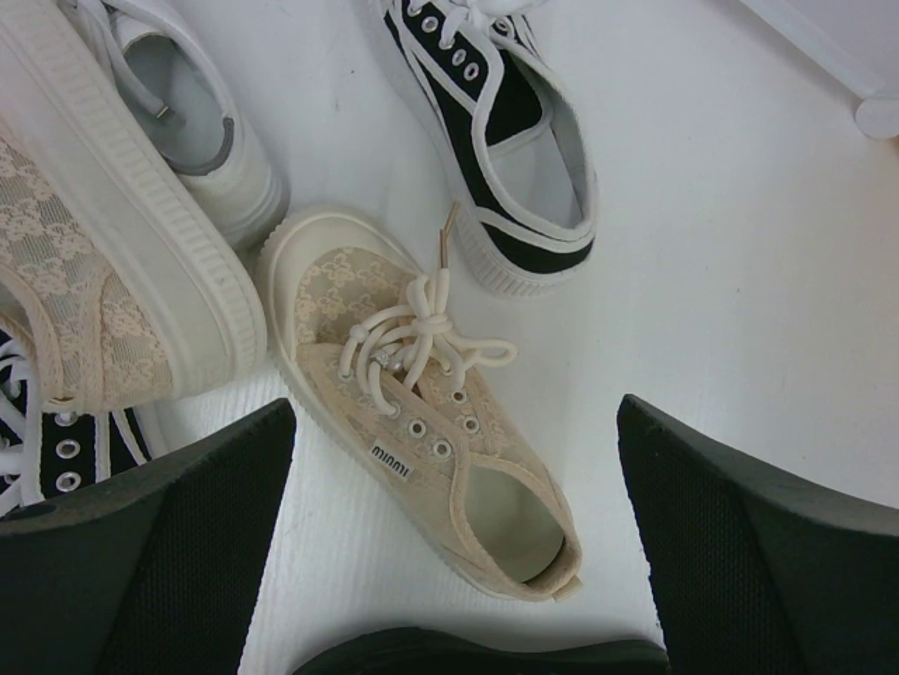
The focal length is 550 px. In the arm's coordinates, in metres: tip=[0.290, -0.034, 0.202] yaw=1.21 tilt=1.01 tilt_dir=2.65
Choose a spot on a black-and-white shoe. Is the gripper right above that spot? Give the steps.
Black-and-white shoe: at (467, 66)
Spot straight below the gripper: (402, 407)
Gap right in the image ≈ 0.028 m
Gap up in the image ≈ 0.169 m
Image right, in the arm's axes = (cos(yaw), sin(yaw)) = (cos(1.21), sin(1.21)) = (0.353, 0.936)
Image up, in the arm's axes = (-sin(yaw), cos(yaw)) = (-0.936, 0.353)
Move = gap right × image right + gap up × image up = 0.028 × (0.353, 0.936) + 0.169 × (-0.936, 0.353) = (-0.148, 0.086) m
Target = tip + move = (0.290, -0.034) + (-0.148, 0.086) = (0.142, 0.052) m
Distance to move = √((-0.148)² + 0.086²) = 0.171 m
Lined up (within 0.02 m)? 0.171 ≥ 0.02, so no
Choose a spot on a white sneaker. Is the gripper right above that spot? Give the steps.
White sneaker: at (145, 48)
Spot straight below the gripper: (402, 407)
Gap right in the image ≈ -0.129 m
Gap up in the image ≈ 0.177 m
Image right, in the arm's axes = (cos(yaw), sin(yaw)) = (cos(1.21), sin(1.21)) = (0.353, 0.936)
Image up, in the arm's axes = (-sin(yaw), cos(yaw)) = (-0.936, 0.353)
Move = gap right × image right + gap up × image up = -0.129 × (0.353, 0.936) + 0.177 × (-0.936, 0.353) = (-0.211, -0.058) m
Target = tip + move = (0.290, -0.034) + (-0.211, -0.058) = (0.079, -0.092) m
Distance to move = √((-0.211)² + (-0.058)²) = 0.219 m
Lined up (within 0.02 m)? 0.219 ≥ 0.02, so no
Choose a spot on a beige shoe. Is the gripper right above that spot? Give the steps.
Beige shoe: at (372, 357)
Spot straight below the gripper: (402, 407)
Gap right in the image ≈ -0.015 m
Gap up in the image ≈ 0.024 m
Image right, in the arm's axes = (cos(yaw), sin(yaw)) = (cos(1.21), sin(1.21)) = (0.353, 0.936)
Image up, in the arm's axes = (-sin(yaw), cos(yaw)) = (-0.936, 0.353)
Move = gap right × image right + gap up × image up = -0.015 × (0.353, 0.936) + 0.024 × (-0.936, 0.353) = (-0.028, -0.006) m
Target = tip + move = (0.290, -0.034) + (-0.028, -0.006) = (0.262, -0.040) m
Distance to move = √((-0.028)² + (-0.006)²) = 0.029 m
Lined up (within 0.02 m)? 0.029 ≥ 0.02, so no
